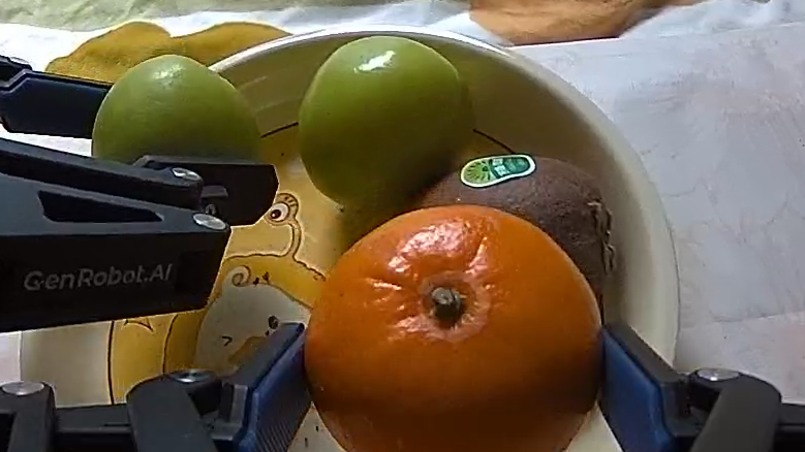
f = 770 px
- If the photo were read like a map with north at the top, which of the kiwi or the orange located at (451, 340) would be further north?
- The kiwi.
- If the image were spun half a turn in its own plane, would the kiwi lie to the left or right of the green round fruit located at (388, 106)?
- Left.
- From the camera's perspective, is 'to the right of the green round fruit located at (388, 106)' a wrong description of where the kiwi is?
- No.
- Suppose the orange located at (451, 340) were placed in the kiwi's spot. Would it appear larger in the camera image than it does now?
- No.
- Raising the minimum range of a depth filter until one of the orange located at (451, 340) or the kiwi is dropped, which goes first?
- The orange.
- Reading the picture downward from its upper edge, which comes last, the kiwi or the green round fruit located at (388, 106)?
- The kiwi.
